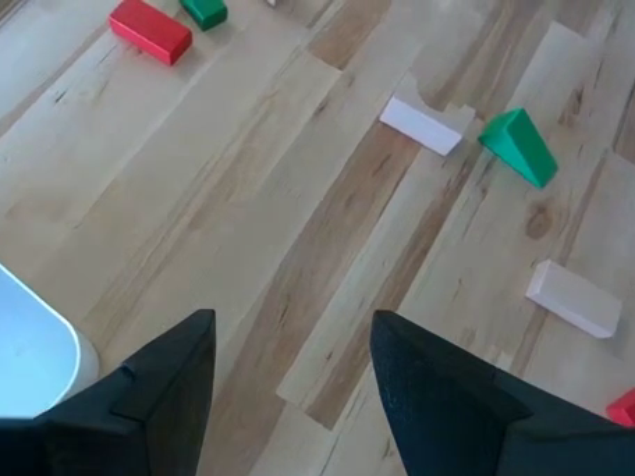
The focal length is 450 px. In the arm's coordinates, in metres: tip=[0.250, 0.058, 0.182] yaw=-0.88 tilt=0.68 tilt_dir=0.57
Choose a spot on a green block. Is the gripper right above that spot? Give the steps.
Green block: pixel (511, 138)
Spot straight below the gripper: (247, 379)
Gap right in the picture: about 0.204 m
Gap up in the picture: about 0.179 m
Picture right, in the arm's axes = (cos(yaw), sin(yaw)) = (cos(-0.88), sin(-0.88)) = (0.637, -0.771)
Picture up, in the arm's axes = (-sin(yaw), cos(yaw)) = (0.771, 0.637)
Move = gap right * picture right + gap up * picture up = 0.204 * (0.637, -0.771) + 0.179 * (0.771, 0.637) = (0.268, -0.043) m
New position = tip + move = (0.250, 0.058) + (0.268, -0.043) = (0.518, 0.015) m
Length of the move = sqrt(0.268^2 + (-0.043)^2) = 0.271 m
Lined up (within 0.02 m)? 0.271 >= 0.02, so no
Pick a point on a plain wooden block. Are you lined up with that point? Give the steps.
Plain wooden block: pixel (560, 291)
Spot straight below the gripper: (247, 379)
Gap right in the picture: about 0.224 m
Gap up in the picture: about 0.059 m
Picture right, in the arm's axes = (cos(yaw), sin(yaw)) = (cos(-0.88), sin(-0.88)) = (0.637, -0.771)
Picture up, in the arm's axes = (-sin(yaw), cos(yaw)) = (0.771, 0.637)
Move = gap right * picture right + gap up * picture up = 0.224 * (0.637, -0.771) + 0.059 * (0.771, 0.637) = (0.188, -0.135) m
New position = tip + move = (0.250, 0.058) + (0.188, -0.135) = (0.438, -0.077) m
Length of the move = sqrt(0.188^2 + (-0.135)^2) = 0.231 m
Lined up (within 0.02 m)? 0.231 >= 0.02, so no
